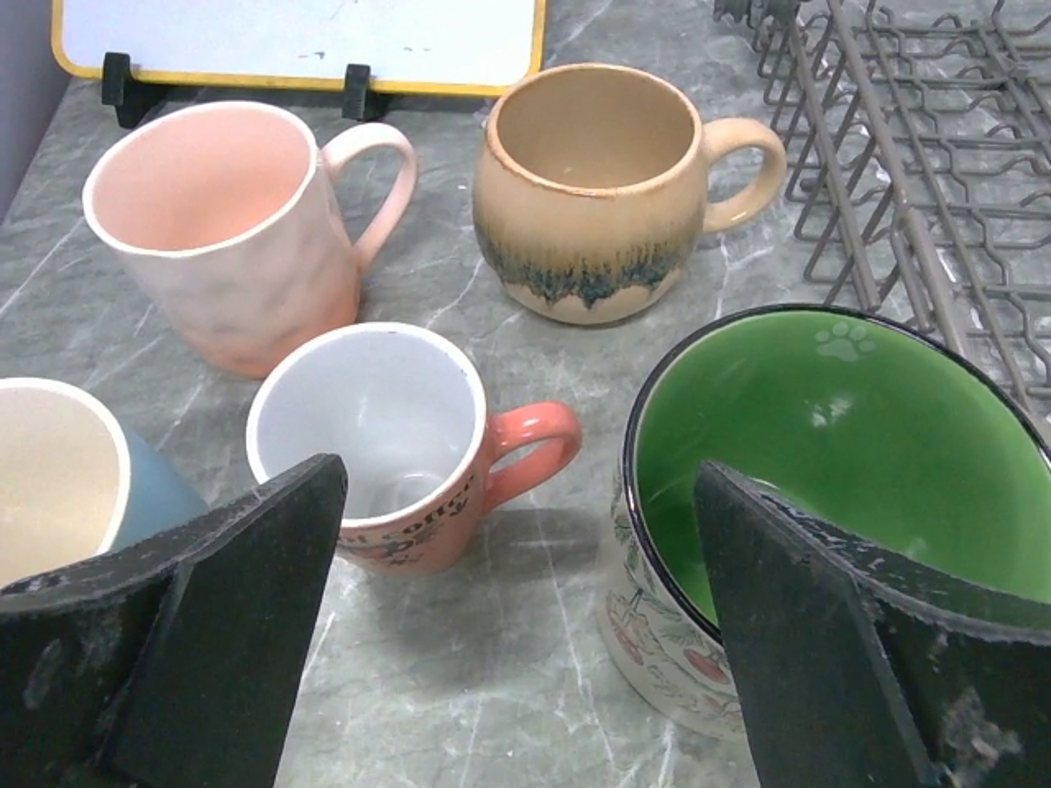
After the wrist spins the camera 180 degrees about its viewing axis, where does the salmon mug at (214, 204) appear, left or right? right
For a vector drawn from the salmon mug to the tan cup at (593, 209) in image coordinates, does its horizontal component point right or left? right
